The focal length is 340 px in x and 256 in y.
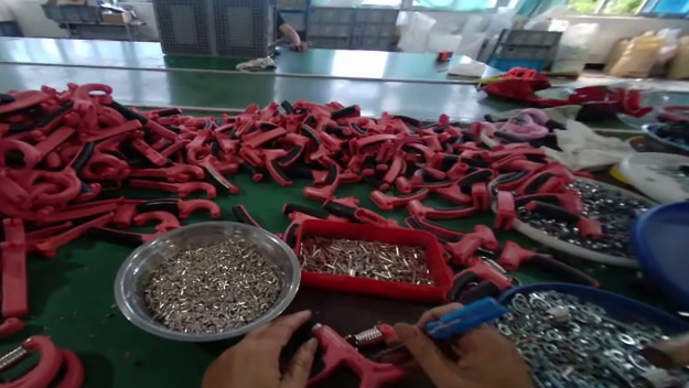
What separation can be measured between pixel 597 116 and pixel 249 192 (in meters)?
1.284

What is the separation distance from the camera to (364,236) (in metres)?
0.488

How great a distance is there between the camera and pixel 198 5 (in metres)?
1.505

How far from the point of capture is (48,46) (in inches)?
202.76

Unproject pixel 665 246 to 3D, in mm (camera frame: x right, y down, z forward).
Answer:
(389, 84, 514)

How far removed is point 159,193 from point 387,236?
380 millimetres

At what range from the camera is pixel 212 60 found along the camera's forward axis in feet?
5.627

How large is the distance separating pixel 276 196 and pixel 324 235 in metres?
0.150

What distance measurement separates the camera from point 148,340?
314 mm

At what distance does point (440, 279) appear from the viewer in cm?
42.1

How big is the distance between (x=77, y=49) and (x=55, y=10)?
1963 millimetres

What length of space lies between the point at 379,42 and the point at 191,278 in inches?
214.53

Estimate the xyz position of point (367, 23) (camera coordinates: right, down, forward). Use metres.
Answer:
(0.285, -3.080, 4.670)

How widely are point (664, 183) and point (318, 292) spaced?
2.321 ft

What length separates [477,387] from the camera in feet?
0.794

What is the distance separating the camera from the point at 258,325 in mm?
304

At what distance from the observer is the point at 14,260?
0.330 meters

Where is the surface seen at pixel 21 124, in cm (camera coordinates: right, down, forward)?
(-48.2, -13.8, 42.5)
